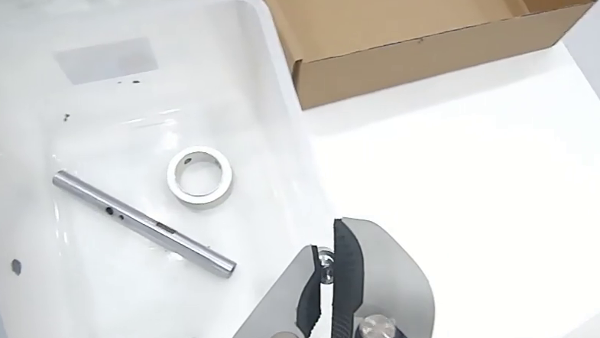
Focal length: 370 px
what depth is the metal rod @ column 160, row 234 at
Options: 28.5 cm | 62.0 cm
28.5 cm
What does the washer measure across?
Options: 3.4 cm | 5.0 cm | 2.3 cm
5.0 cm
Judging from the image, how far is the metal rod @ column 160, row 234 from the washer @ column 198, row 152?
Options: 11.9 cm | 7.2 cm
7.2 cm
